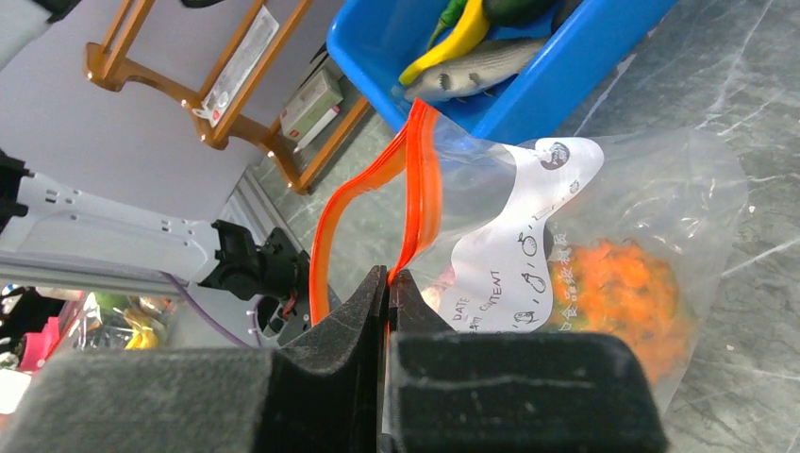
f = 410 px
fingertip proximity the grey fish near 468,75 or the yellow banana near 471,28: grey fish
